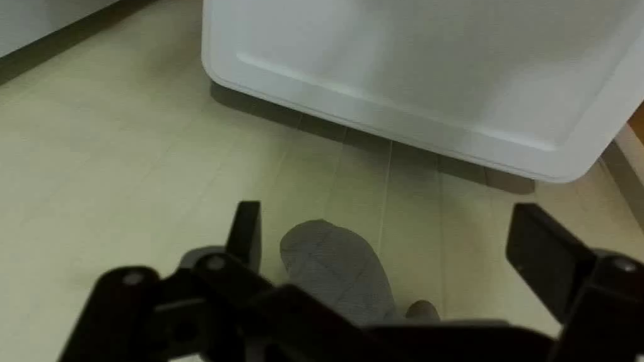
I'd like the distance from the camera to point (472,111). Round it. Write numbers in words.
twenty-four inches
Can you tell how far point (457,229) is from the camera? Round it. Write numbers in words.
twenty-six inches
From where the camera is, is point (173,347) the more distant one compared to point (383,176)? (Y/N)
N
Point (495,14) or point (427,171), which one's closer?
point (495,14)
